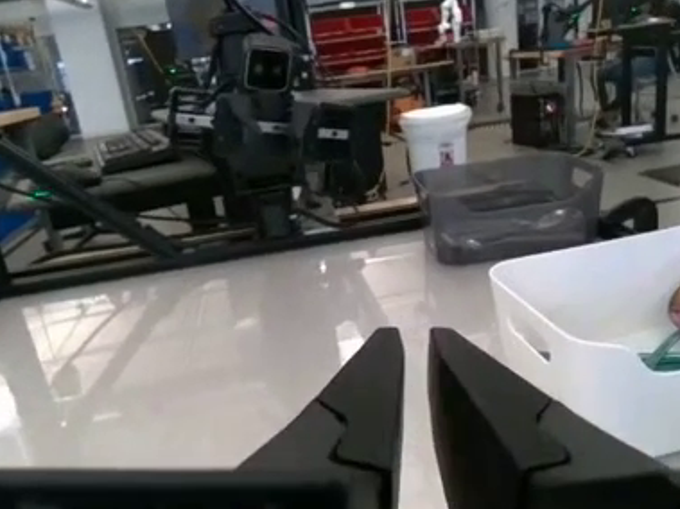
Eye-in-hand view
### does point (x=262, y=61) sit closer to the lens than point (x=478, y=438) does
(yes/no)
No

### How far back from the lens is point (x=619, y=8) in m? A rough figure will do.
3.82

### What's the distance from my viewpoint to point (x=397, y=214) in m? A rough figure will do.
0.81

### distance from camera to point (x=65, y=67) in m? A rough figure will do.
3.57

### What distance is point (x=318, y=456) from the camera at in m? A rough figure will do.
0.06

### Give me the depth of point (x=271, y=384). Measure in m. A rough figure will do.
0.46

